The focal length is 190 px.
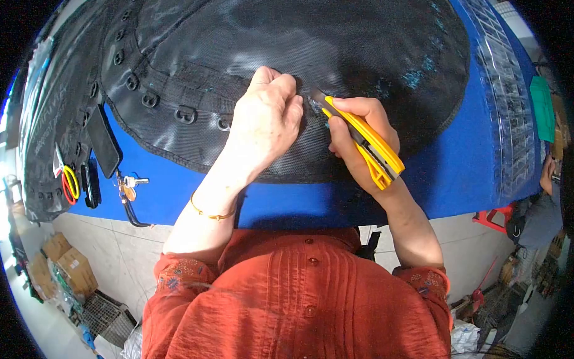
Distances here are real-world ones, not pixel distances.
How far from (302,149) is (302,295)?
0.632 feet

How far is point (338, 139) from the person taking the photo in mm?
206

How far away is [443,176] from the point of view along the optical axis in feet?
0.865

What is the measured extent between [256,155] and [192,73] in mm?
183

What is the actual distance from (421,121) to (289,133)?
23.2 cm

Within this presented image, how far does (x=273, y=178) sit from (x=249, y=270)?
0.445ft

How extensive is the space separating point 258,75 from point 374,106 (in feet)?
0.456

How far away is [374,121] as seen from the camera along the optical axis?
0.179m

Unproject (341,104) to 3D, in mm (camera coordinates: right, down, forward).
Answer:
(61, -85, 196)

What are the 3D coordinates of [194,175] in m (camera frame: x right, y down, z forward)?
(-0.144, -0.007, 0.273)

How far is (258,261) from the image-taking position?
21.0 cm

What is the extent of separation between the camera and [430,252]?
0.240 metres

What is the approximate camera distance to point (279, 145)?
0.662 ft

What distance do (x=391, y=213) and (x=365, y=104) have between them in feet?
0.532

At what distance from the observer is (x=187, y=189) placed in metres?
0.278

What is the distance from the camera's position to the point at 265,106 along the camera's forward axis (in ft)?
0.616

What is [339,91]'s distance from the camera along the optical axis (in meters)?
0.246

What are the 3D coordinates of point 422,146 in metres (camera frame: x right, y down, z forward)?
(0.226, -0.059, 0.258)
